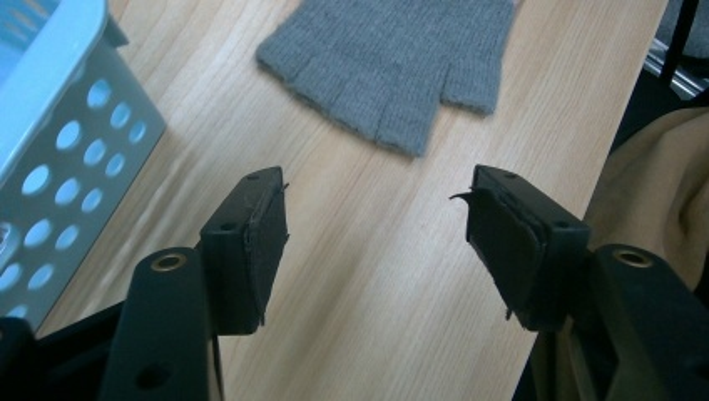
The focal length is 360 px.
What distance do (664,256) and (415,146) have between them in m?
0.172

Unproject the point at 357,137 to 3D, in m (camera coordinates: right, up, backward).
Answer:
(0.001, 0.031, -0.176)

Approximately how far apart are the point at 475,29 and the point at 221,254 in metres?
0.189

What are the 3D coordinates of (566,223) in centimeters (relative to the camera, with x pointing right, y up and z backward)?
(4.4, -0.5, -7.5)

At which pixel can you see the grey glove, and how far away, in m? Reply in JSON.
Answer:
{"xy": [393, 64], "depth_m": 0.186}

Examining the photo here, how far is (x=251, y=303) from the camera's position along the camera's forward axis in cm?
8.0

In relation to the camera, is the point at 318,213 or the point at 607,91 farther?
the point at 607,91

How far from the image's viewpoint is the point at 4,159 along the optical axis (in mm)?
77

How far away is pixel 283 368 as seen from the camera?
0.151 metres

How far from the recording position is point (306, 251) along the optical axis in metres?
0.162

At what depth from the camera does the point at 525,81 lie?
0.200 meters

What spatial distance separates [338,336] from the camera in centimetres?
15.8

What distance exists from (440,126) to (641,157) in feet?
0.549

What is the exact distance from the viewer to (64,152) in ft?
0.349

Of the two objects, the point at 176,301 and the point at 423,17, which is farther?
the point at 423,17

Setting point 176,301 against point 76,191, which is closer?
point 176,301

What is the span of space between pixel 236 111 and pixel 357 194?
6.8 centimetres

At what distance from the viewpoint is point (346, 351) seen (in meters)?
0.157
